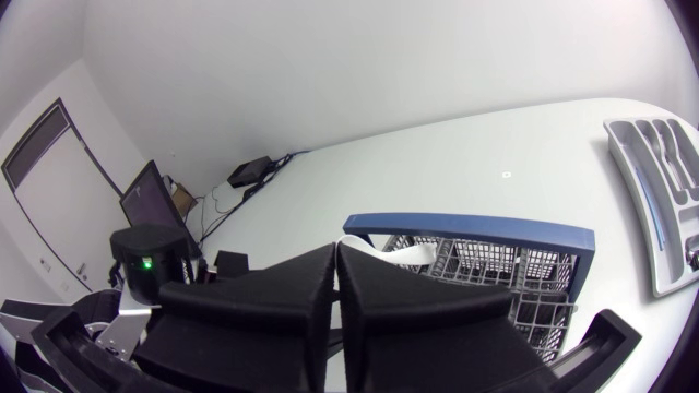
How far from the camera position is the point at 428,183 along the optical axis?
0.508 meters

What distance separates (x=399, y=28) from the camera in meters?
0.536

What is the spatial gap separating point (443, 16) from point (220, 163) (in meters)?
1.277

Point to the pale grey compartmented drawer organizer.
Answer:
(655, 187)

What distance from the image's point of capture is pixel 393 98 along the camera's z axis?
693mm

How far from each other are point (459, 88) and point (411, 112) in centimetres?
16.7

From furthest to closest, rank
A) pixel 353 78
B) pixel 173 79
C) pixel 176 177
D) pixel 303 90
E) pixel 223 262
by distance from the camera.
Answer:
pixel 176 177 > pixel 173 79 > pixel 303 90 > pixel 353 78 > pixel 223 262

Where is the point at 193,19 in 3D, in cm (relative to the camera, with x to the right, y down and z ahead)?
(-56.5, -64.0, 68.1)

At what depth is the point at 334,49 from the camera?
0.643 metres

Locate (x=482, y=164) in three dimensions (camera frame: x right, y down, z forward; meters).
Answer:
(0.304, -0.042, 0.467)

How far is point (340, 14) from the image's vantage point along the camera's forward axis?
21.91 inches

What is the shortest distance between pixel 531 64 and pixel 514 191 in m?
0.372

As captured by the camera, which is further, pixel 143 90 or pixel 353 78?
pixel 143 90

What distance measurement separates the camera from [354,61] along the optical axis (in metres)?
0.651

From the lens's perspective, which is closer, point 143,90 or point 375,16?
point 375,16

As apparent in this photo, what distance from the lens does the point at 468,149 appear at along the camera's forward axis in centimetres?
52.4

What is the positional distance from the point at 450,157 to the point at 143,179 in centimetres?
100.4

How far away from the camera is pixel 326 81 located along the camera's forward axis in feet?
2.395
